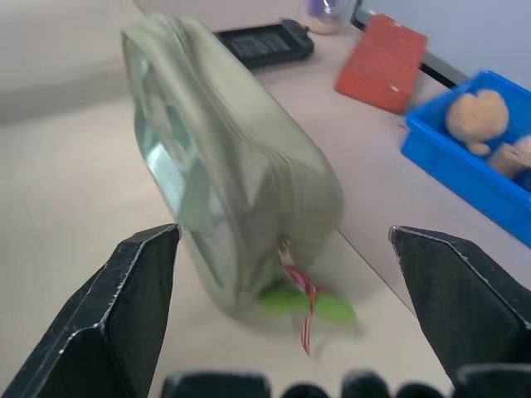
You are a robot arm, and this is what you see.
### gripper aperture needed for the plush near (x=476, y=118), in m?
0.078 m

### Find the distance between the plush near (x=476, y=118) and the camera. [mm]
445 mm

